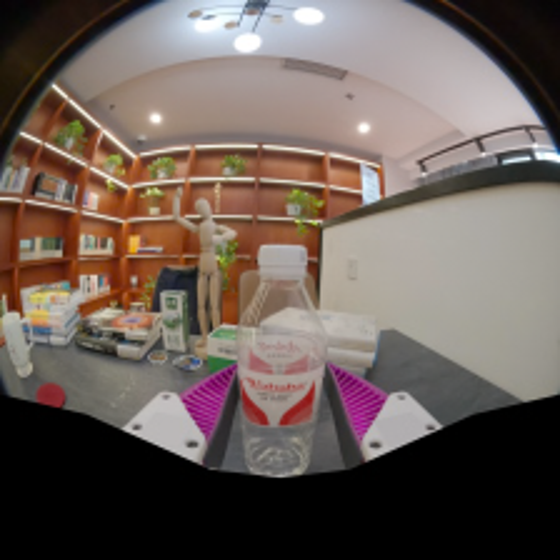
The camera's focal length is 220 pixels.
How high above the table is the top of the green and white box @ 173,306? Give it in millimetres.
122

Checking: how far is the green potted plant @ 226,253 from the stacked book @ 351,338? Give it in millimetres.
1982

